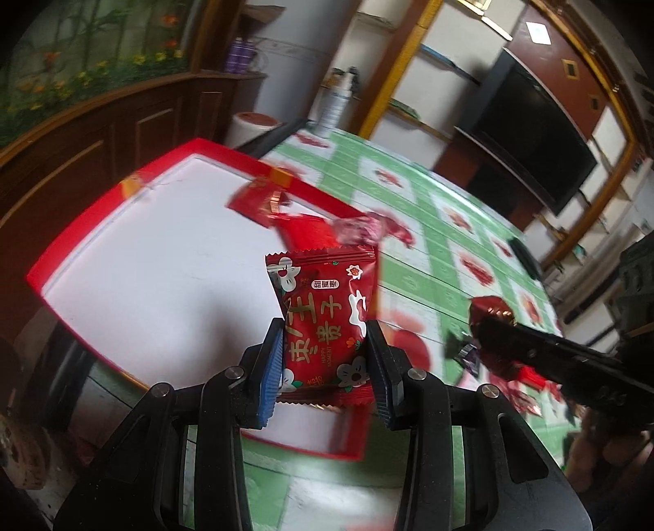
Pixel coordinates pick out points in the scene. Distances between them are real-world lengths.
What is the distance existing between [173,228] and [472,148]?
1.80 m

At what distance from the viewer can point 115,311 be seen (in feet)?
0.44

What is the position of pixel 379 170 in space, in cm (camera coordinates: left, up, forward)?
(-12.6, 21.7, 53.0)

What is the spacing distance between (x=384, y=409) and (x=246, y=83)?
5.107 feet

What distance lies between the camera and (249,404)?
6.8 cm

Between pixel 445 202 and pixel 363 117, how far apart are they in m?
1.05

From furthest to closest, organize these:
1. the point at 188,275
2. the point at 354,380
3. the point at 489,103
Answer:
the point at 489,103 → the point at 188,275 → the point at 354,380

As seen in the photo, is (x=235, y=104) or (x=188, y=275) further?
(x=235, y=104)

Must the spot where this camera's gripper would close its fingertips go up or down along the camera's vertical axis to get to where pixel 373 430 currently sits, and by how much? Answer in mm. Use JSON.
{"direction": "down", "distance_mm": 93}

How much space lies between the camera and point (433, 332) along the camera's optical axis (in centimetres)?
26.0

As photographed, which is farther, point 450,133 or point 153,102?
point 450,133

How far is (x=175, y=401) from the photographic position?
0.06 metres

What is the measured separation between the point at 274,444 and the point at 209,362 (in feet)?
0.23

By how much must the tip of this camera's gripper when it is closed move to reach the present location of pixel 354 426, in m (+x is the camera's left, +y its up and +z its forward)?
(-0.021, -0.076, 0.018)

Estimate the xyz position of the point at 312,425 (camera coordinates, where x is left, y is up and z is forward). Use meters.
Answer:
(0.008, -0.109, 0.149)

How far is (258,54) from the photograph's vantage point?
1.15 meters

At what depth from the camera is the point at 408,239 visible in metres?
0.37

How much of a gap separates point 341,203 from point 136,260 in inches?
9.26

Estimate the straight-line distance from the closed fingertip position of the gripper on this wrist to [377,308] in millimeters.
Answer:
135

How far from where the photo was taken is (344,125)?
139.5cm

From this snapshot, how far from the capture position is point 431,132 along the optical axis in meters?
1.38

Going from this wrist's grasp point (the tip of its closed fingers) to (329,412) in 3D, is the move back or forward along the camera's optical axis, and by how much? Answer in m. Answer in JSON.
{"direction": "forward", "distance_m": 0.030}

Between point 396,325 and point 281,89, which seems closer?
point 396,325

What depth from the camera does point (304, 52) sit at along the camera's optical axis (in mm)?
1145

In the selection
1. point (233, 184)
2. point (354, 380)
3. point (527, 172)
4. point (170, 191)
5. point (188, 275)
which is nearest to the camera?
point (354, 380)

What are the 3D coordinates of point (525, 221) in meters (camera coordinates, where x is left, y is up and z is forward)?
(-1.724, 0.384, 1.617)

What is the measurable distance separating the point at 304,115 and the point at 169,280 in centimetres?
145.3
